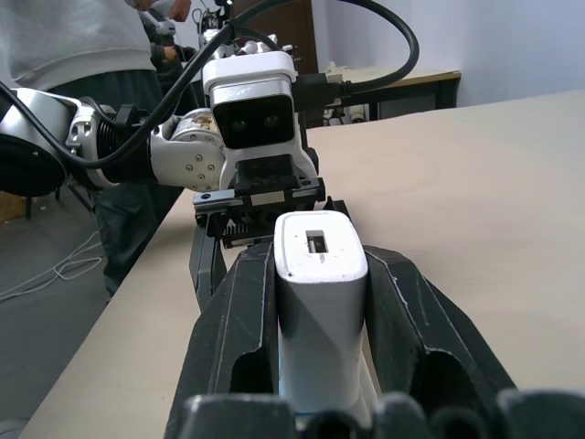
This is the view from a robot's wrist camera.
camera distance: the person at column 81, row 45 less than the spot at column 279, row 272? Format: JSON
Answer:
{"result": false}
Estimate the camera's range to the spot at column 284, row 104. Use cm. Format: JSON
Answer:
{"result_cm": 17.4}
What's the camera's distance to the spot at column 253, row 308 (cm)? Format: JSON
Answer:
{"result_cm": 6.5}
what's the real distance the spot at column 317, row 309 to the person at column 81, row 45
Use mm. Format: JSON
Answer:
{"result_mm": 999}
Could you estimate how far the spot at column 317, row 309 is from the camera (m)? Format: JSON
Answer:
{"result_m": 0.083}
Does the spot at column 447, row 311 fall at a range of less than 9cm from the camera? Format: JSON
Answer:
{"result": true}
